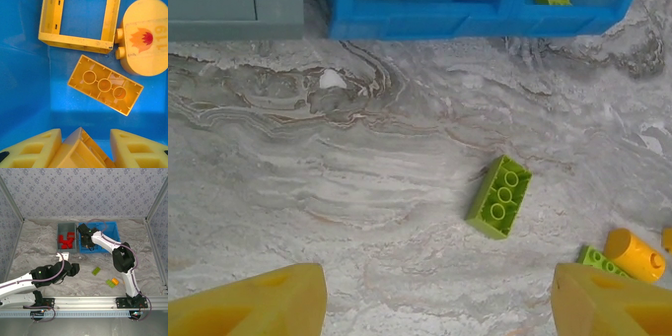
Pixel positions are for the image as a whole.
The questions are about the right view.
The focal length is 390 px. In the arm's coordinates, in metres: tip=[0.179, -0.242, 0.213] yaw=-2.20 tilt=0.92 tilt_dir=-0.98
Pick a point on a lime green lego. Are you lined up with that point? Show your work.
Lime green lego: at (499, 196)
Going straight down, the gripper lands at: (319, 295)
Offset right in the picture: about 0.138 m
Offset up in the picture: about 0.079 m
Picture right, in the arm's axes = (cos(yaw), sin(yaw)) = (cos(-2.20), sin(-2.20)) = (-0.589, -0.808)
Picture up, in the arm's axes = (-sin(yaw), cos(yaw)) = (0.808, -0.589)
Move = offset right * picture right + offset up * picture up = 0.138 * (-0.589, -0.808) + 0.079 * (0.808, -0.589) = (-0.017, -0.158) m
New position = tip + move = (0.179, -0.242) + (-0.017, -0.158) = (0.162, -0.400) m
Length of the move = sqrt((-0.017)^2 + (-0.158)^2) = 0.159 m
Lined up (within 0.02 m)? 0.159 >= 0.02, so no
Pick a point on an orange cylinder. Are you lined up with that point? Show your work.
Orange cylinder: at (634, 255)
Going straight down, the gripper lands at: (319, 295)
Offset right in the picture: about 0.264 m
Offset up in the picture: about 0.034 m
Picture right, in the arm's axes = (cos(yaw), sin(yaw)) = (cos(-2.20), sin(-2.20)) = (-0.589, -0.808)
Picture up, in the arm's axes = (-sin(yaw), cos(yaw)) = (0.808, -0.589)
Move = offset right * picture right + offset up * picture up = 0.264 * (-0.589, -0.808) + 0.034 * (0.808, -0.589) = (-0.128, -0.233) m
New position = tip + move = (0.179, -0.242) + (-0.128, -0.233) = (0.051, -0.475) m
Length of the move = sqrt((-0.128)^2 + (-0.233)^2) = 0.266 m
Lined up (within 0.02 m)? 0.266 >= 0.02, so no
